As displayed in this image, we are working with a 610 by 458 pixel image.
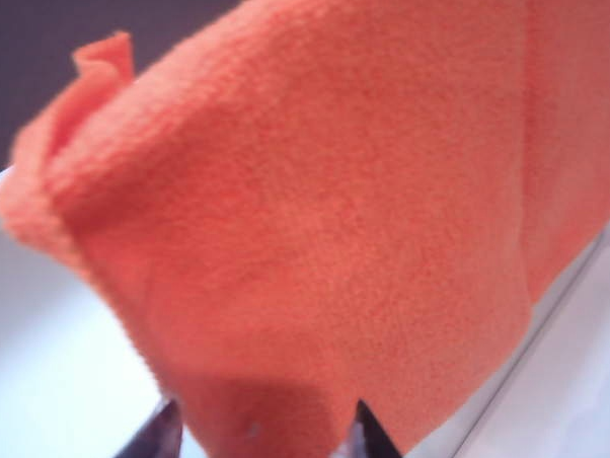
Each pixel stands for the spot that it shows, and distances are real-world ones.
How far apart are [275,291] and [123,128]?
48mm

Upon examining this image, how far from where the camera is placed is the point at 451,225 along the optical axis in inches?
5.42

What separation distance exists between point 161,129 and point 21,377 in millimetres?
271

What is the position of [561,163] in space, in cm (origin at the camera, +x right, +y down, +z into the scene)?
(10.2, -2.6, 18.4)

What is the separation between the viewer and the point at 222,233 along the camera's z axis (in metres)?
0.092

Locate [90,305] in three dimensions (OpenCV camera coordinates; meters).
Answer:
(-0.139, 0.050, 0.301)

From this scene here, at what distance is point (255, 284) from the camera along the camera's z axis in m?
0.102

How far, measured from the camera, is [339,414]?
0.421 feet

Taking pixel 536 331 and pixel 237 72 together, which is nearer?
pixel 237 72

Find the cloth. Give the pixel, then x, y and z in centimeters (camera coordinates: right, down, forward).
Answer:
[311,213], at (0.1, -0.3, 10.1)

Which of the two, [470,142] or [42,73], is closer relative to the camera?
[470,142]

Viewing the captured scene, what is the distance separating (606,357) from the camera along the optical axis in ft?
0.834

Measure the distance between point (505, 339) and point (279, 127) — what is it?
15.7 cm

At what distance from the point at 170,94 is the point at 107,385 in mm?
245

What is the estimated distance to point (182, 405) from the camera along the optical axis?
3.98 inches

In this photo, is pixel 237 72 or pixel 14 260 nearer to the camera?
pixel 237 72

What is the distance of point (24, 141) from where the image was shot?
0.077m

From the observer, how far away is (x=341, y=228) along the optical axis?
108mm
